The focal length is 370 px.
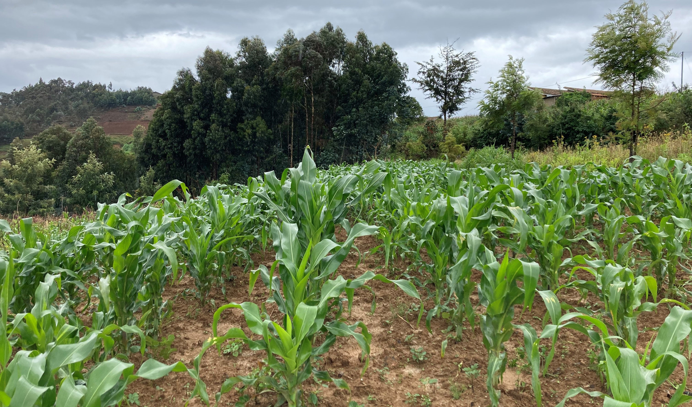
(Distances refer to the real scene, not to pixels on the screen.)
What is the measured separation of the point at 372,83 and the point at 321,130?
20.5ft

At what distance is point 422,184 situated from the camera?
5254 mm

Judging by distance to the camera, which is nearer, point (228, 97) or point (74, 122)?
point (228, 97)

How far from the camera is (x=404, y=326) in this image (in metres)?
2.56

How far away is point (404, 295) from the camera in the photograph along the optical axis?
3.02 m

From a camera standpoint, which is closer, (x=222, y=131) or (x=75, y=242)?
(x=75, y=242)

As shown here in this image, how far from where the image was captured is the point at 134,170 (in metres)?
40.5

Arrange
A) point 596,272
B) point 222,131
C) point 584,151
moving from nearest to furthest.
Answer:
point 596,272
point 584,151
point 222,131

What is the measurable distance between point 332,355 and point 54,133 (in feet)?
184

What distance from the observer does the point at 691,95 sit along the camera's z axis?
16250 millimetres

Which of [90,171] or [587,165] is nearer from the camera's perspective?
[587,165]

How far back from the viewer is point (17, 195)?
36.9 meters

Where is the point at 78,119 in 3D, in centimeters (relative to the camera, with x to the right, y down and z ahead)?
(-5385, -1683, 7438)

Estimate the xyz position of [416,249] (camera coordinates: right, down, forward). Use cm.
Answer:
(67, 44, 352)

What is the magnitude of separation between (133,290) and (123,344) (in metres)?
0.30

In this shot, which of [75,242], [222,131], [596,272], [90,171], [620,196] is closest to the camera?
[596,272]

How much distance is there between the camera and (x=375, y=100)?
27.4 m

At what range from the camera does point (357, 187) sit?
4.91 metres

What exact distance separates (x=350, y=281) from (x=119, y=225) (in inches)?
88.0

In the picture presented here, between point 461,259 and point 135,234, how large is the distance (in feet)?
6.37

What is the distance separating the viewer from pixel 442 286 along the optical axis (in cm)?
266

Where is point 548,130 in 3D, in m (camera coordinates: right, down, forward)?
(10.01, -3.62, 18.28)

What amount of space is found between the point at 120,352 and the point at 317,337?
45.9 inches
